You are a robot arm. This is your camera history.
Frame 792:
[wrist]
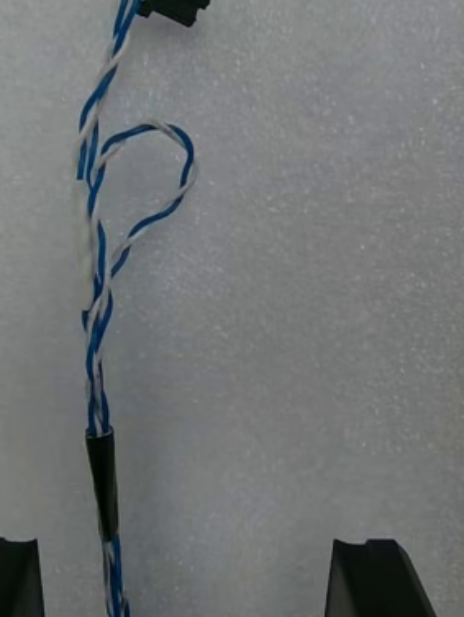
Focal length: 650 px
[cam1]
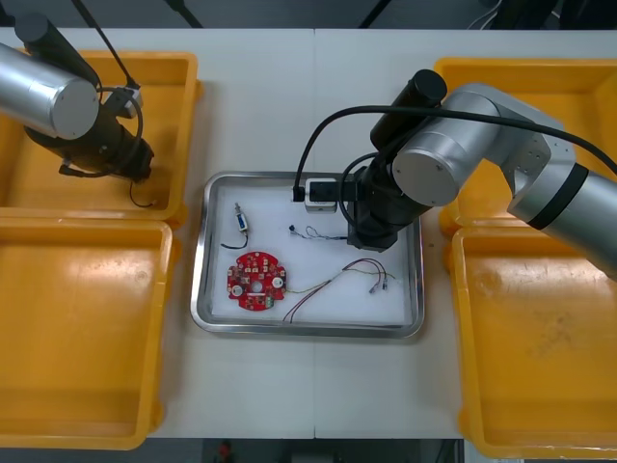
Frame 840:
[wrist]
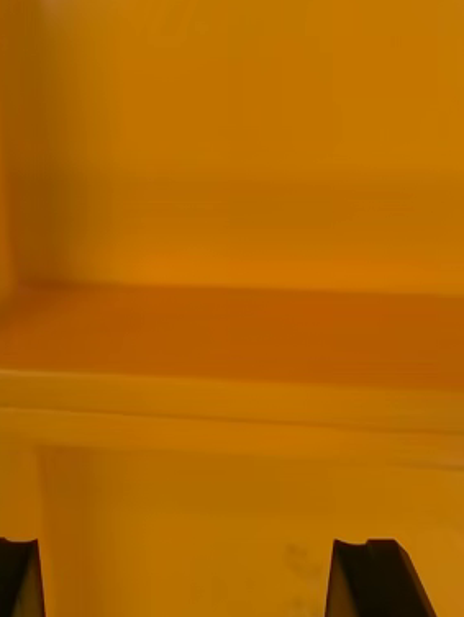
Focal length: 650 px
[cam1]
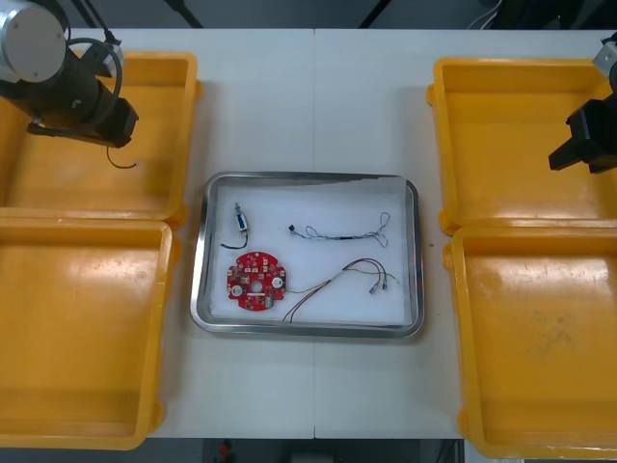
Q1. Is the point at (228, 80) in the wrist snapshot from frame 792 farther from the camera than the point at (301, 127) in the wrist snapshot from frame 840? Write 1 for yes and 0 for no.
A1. 0

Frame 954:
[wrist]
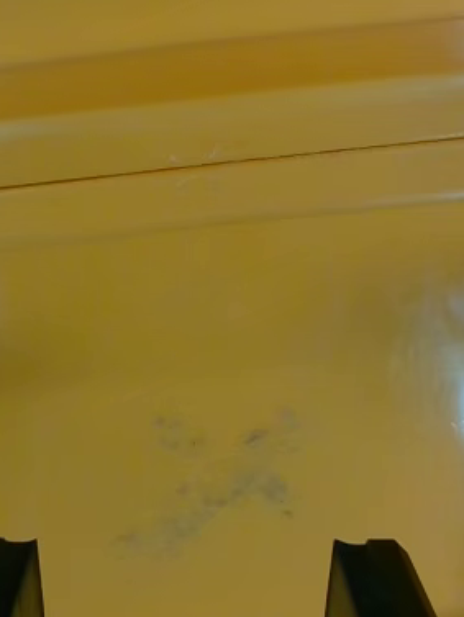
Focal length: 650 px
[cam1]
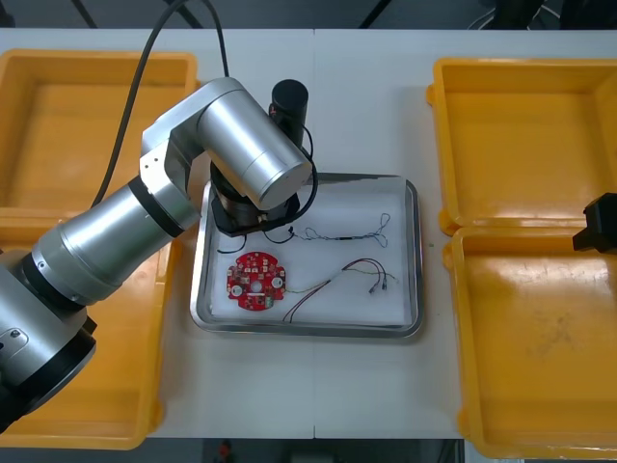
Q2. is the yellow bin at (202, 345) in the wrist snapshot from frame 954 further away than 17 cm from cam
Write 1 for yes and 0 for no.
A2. 1

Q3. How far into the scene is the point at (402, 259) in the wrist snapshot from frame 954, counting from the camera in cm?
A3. around 23.1 cm

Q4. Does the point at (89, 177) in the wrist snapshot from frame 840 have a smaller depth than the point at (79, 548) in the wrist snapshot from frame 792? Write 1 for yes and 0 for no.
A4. 0

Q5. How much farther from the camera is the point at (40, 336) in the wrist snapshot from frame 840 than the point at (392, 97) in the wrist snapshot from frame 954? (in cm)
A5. 10.2 cm

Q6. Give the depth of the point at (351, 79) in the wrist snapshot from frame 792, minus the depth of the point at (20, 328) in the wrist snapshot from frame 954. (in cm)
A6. -11.4 cm

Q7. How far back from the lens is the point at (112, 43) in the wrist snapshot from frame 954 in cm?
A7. around 18.7 cm

